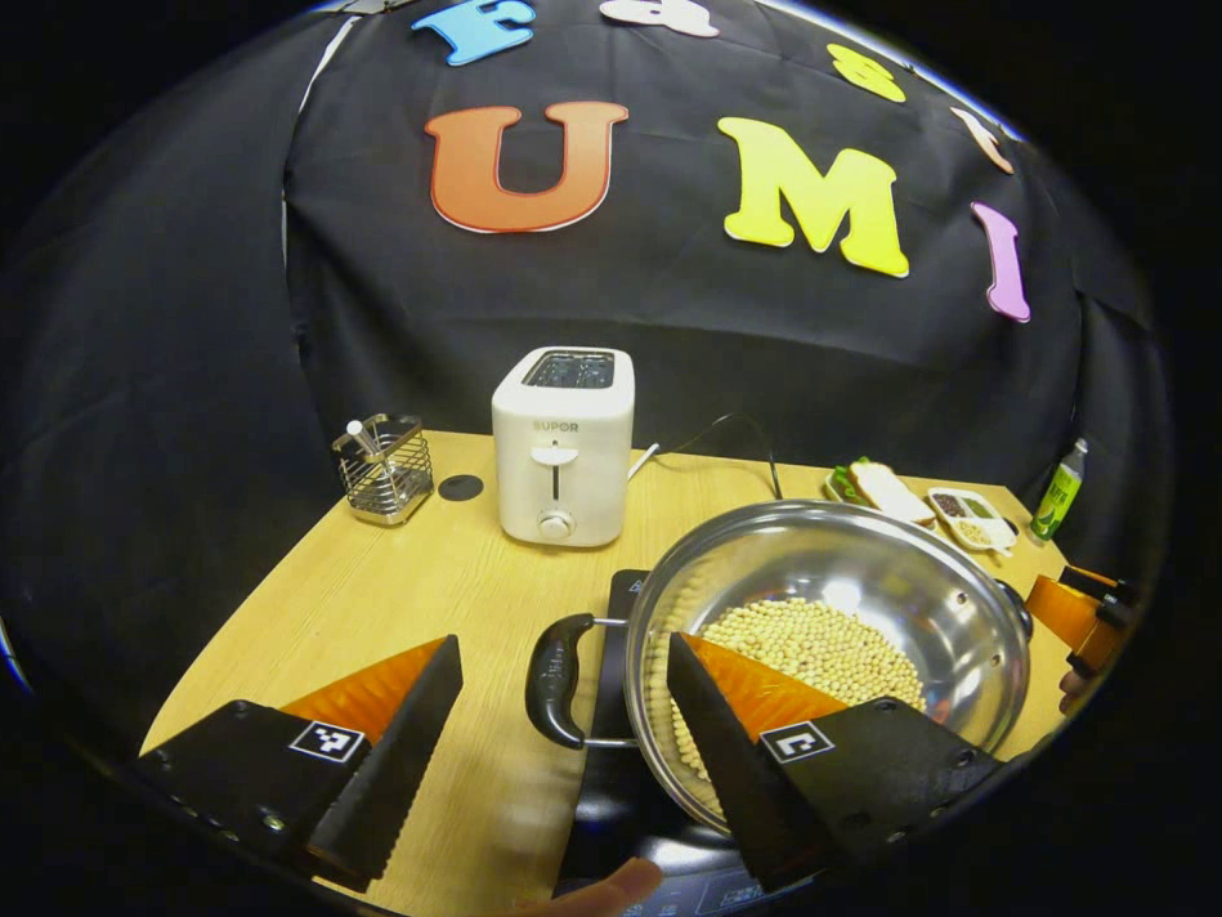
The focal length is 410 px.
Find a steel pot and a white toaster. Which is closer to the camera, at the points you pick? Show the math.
Steel pot: at (913, 581), depth: about 21.8 cm
White toaster: at (563, 443), depth: about 32.0 cm
Compare the depths: 21.8 < 32.0
Closer to the camera: steel pot
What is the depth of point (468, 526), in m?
0.40
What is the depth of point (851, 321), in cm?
50.0
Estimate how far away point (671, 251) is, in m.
0.50
